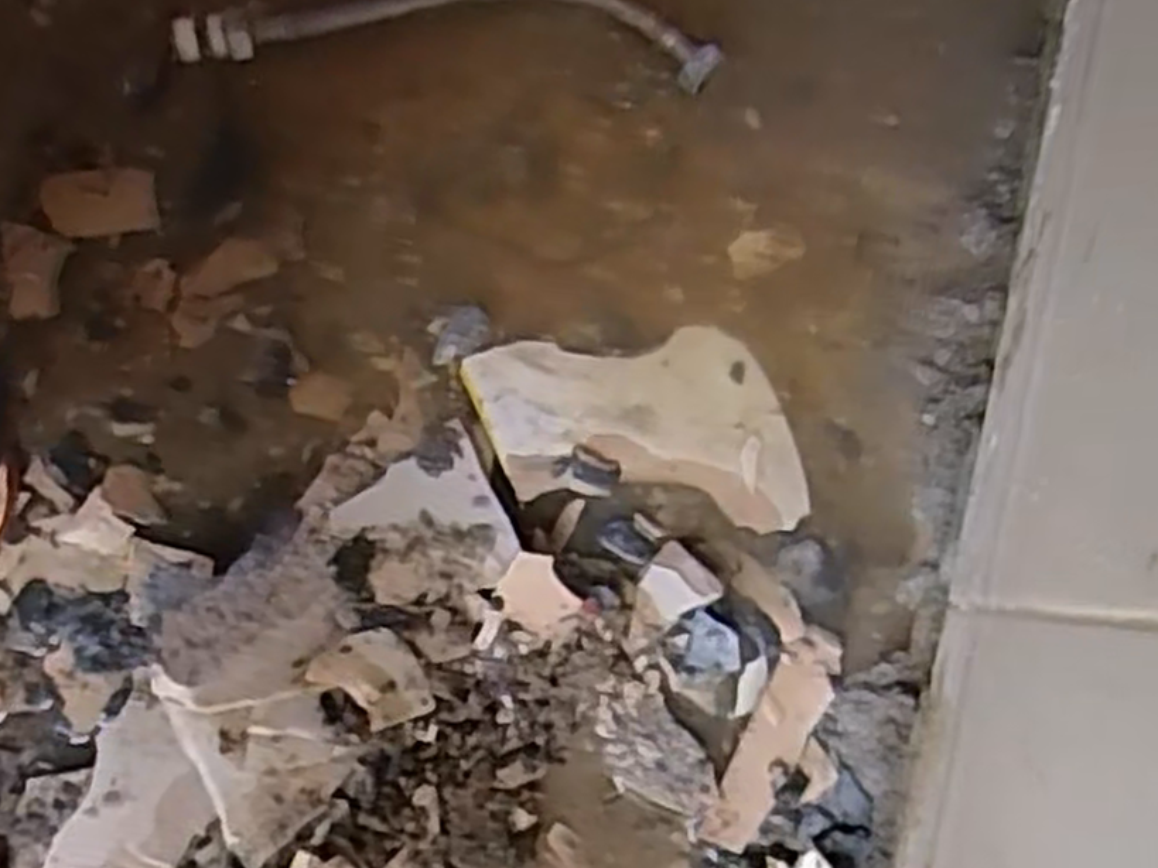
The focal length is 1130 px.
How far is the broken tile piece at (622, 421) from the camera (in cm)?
49.2
